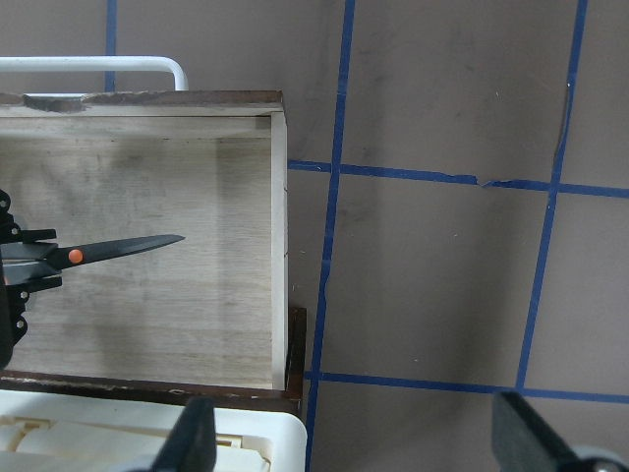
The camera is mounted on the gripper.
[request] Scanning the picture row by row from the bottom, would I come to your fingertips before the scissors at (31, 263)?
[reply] yes
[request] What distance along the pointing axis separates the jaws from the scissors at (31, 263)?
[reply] 6.3 inches
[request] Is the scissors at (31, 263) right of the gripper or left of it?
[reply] left
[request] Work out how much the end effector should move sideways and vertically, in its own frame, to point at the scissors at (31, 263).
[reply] left by 8.3 inches, then up by 1.0 inches
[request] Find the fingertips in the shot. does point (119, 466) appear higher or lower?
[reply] lower
